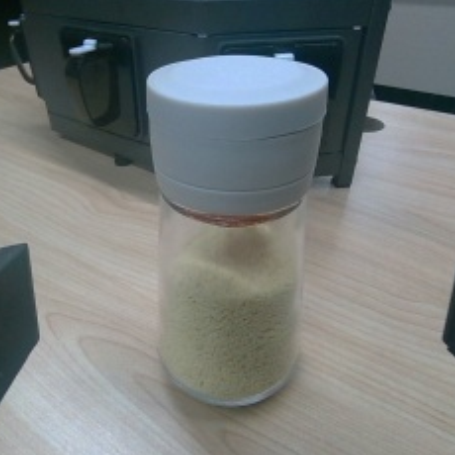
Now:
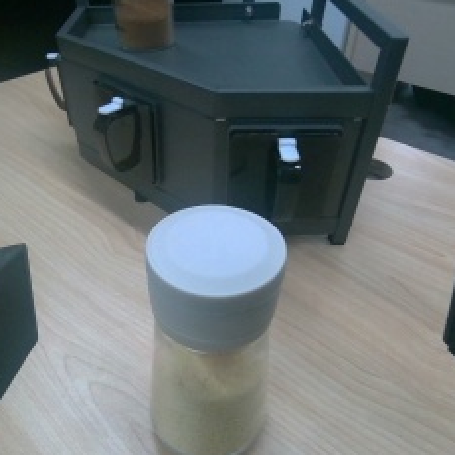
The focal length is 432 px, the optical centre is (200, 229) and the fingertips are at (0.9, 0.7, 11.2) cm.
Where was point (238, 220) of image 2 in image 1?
[257, 60]
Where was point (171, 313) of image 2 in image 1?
[183, 159]
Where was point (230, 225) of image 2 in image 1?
[248, 64]
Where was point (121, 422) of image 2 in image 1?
[122, 375]
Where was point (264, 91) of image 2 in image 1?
out of view
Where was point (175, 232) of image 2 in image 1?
[181, 71]
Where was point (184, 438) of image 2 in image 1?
[209, 367]
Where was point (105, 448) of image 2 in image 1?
[105, 405]
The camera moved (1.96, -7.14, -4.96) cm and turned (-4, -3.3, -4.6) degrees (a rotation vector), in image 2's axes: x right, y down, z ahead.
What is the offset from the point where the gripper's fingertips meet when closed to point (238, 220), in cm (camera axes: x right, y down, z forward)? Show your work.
In image 1: (257, 60)
Lens distortion: small
With the camera's turn undone = (257, 60) rotated by (4, 3.3, 4.6) degrees = (300, 29)
Shift in y = 29 − 220 = -191 px
Pixels from centre = 29 − 229 = -200 px
Depth = (focal length × move down − pixels from centre × move ahead) / shift = (432 × (-7.14) − (-200) × (-4.96)) / (-191) = (-3084.48 − 992) / (-191) = -4076.48 / (-191) = 21.3 cm
Right of the camera = (x − centre x) × depth / focal length = (238 − 200) × 21.3 / 432 = 1.9 cm
Down from the camera = (y − centre y) × depth / focal length = (220 − 229) × 21.3 / 432 = -0.4 cm
From the fingertips = (right, down, depth) − fingertips = (1.9, -0.4, 21.3) − (0.9, 0.7, 11.2) = (1.0, -1.1, 10.1) cm
Between the fingers? no
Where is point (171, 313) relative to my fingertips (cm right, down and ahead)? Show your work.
In image 1: (183, 159)
Lens distortion: small
With the camera's turn undone = (183, 159) rotated by (4, 3.3, 4.6) degrees = (215, 128)
Shift in y = 128 − 313 = -185 px
Pixels from centre = 128 − 229 = -101 px
Depth = (focal length × move down − pixels from centre × move ahead) / shift = (432 × (-7.14) − (-101) × (-4.96)) / (-185) = (-3084.48 − 500.96) / (-185) = -3585.44 / (-185) = 19.4 cm
Right of the camera = (x − centre x) × depth / focal length = (171 − 200) × 19.4 / 432 = -1.3 cm
Down from the camera = (y − centre y) × depth / focal length = (313 − 229) × 19.4 / 432 = 3.8 cm
From the fingertips = (right, down, depth) − fingertips = (-1.3, 3.8, 19.4) − (0.9, 0.7, 11.2) = (-2.2, 3.1, 8.2) cm
Between the fingers? no
